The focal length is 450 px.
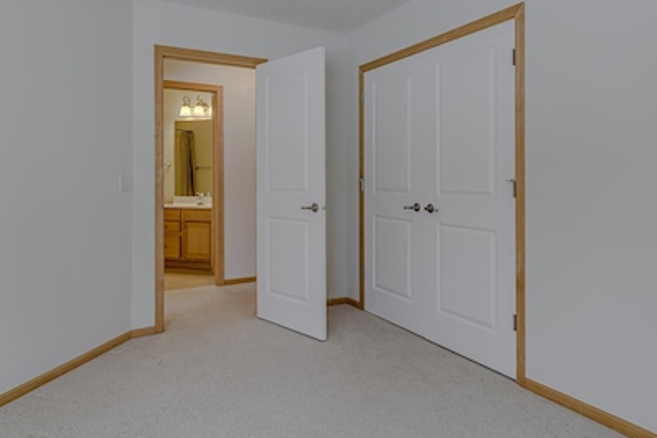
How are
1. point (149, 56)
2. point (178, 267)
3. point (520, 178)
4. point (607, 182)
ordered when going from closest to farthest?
1. point (607, 182)
2. point (520, 178)
3. point (149, 56)
4. point (178, 267)

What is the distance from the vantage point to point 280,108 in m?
3.36

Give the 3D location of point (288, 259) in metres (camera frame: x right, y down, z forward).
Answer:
(-0.30, 0.28, 3.39)

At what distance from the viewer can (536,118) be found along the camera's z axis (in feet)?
7.40

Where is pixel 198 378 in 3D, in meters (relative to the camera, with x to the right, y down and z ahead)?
(-0.71, 0.86, 2.57)

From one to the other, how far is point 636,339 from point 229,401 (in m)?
1.86

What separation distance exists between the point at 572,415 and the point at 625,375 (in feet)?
1.06

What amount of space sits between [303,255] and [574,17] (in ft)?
7.17

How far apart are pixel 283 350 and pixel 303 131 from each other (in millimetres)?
1496

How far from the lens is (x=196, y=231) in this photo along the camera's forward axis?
5.30 meters

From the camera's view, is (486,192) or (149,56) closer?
(486,192)

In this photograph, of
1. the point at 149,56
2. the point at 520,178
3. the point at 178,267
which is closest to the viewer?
the point at 520,178

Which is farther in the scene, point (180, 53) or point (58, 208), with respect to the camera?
point (180, 53)

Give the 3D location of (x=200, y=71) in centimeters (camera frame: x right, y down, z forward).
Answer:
(-132, -153, 451)

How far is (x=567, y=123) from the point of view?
2115 mm

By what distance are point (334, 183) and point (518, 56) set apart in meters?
1.92

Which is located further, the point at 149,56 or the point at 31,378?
the point at 149,56

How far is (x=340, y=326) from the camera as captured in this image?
11.3 ft

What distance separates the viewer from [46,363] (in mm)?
2539

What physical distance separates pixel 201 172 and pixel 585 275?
5.00 m

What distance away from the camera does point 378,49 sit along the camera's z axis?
346cm

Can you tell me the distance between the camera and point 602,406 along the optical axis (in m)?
2.09

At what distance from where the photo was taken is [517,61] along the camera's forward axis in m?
2.32
